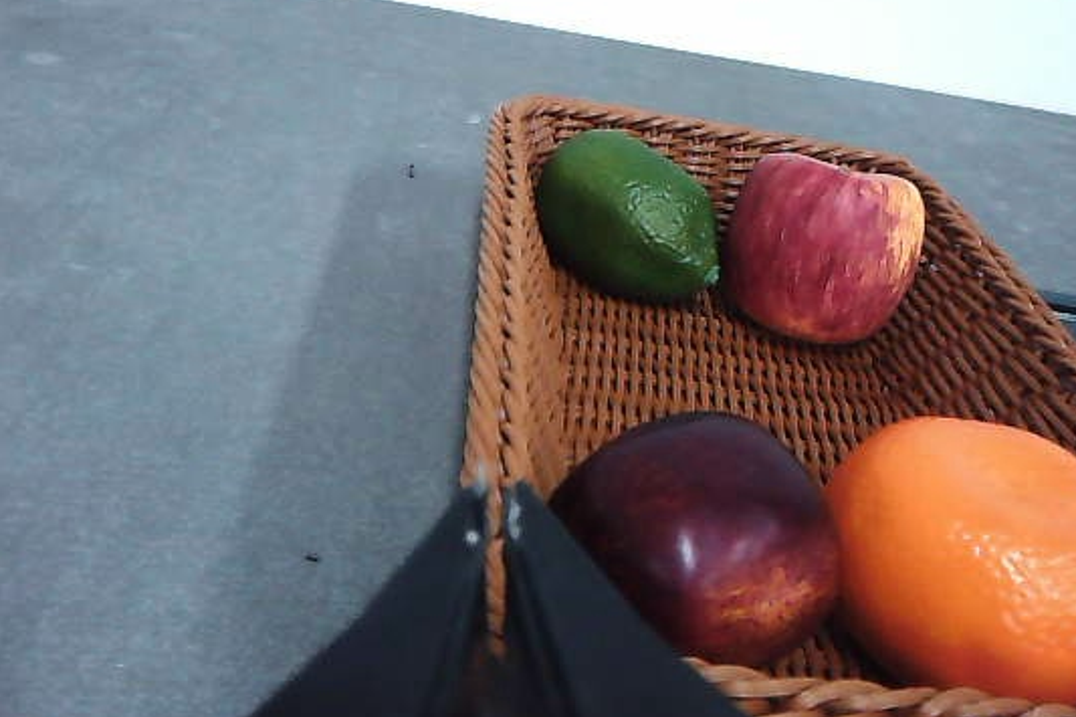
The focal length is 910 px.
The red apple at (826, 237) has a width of 68 mm.
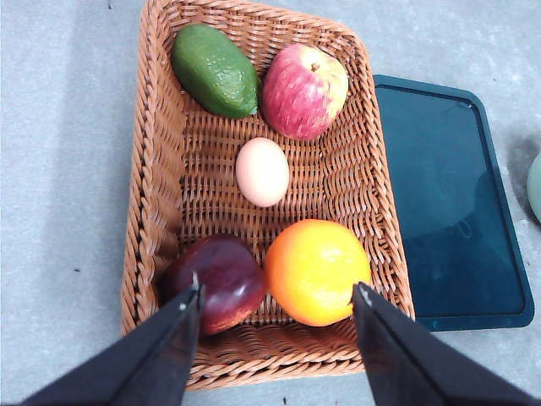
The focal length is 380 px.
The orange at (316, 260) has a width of 72 mm.
